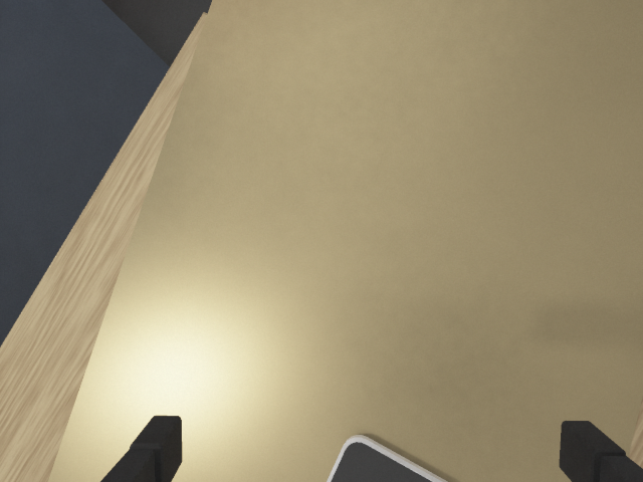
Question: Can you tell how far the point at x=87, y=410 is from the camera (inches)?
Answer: 11.4 in.

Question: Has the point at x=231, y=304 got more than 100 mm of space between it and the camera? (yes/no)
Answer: Yes.

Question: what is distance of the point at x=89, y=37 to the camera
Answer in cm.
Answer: 49.8 cm.

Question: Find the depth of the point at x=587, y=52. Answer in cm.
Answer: 26.1 cm.

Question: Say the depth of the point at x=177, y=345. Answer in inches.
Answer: 11.2 in.

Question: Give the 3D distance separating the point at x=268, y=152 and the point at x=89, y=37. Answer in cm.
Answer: 33.9 cm.

